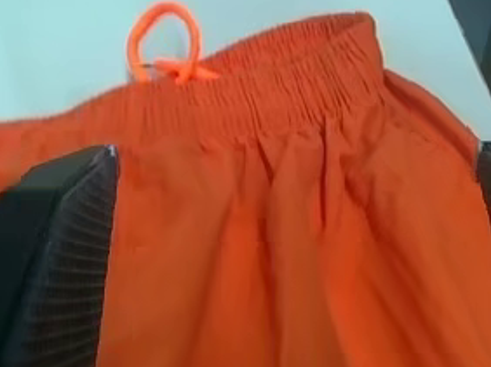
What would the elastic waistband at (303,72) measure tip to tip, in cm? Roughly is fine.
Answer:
That's around 11 centimetres.
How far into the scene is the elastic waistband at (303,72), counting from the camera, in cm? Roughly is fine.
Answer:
Estimated at 24 centimetres.
